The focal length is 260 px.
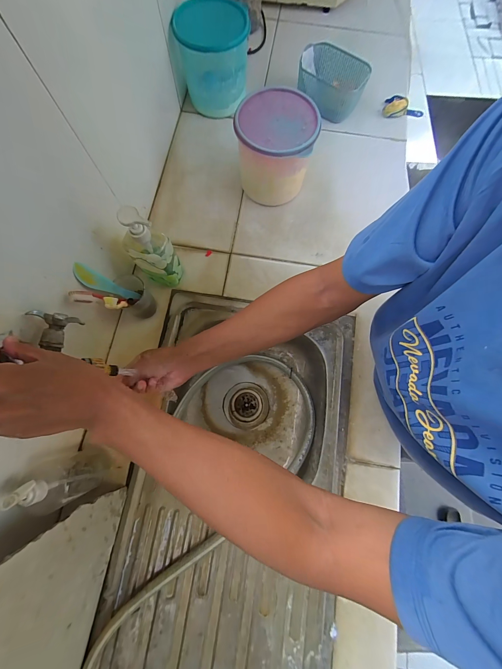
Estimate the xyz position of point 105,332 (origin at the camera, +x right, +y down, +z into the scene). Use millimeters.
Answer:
(-293, -4, 535)

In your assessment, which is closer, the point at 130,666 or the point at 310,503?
the point at 310,503

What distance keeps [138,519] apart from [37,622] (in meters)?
0.16

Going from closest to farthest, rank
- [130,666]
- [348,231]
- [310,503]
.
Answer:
1. [310,503]
2. [130,666]
3. [348,231]

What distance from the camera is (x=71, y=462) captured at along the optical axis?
40.9cm

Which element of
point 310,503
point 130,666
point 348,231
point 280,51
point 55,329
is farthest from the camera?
point 280,51

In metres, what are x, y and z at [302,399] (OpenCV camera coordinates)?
(0.127, 0.158, 0.646)

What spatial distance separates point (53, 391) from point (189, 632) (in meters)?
0.49

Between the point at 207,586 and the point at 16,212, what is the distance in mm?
745

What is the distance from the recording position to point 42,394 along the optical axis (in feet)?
0.77

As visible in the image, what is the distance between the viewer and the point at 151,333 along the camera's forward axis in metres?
0.56

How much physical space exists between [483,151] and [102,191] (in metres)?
0.56

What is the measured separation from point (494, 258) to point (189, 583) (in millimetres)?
623

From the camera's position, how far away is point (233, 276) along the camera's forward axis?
1.958ft

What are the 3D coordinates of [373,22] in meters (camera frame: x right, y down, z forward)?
(0.359, -0.919, 0.779)

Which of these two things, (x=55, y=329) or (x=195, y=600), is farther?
(x=195, y=600)

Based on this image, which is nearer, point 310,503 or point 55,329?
point 310,503

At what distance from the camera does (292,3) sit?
0.81 m

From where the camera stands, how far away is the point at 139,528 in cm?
48.4

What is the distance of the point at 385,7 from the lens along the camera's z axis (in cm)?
76.4

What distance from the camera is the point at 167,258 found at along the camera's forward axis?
0.50 metres

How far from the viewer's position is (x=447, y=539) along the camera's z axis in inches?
7.42

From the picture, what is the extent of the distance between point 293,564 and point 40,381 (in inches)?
10.39
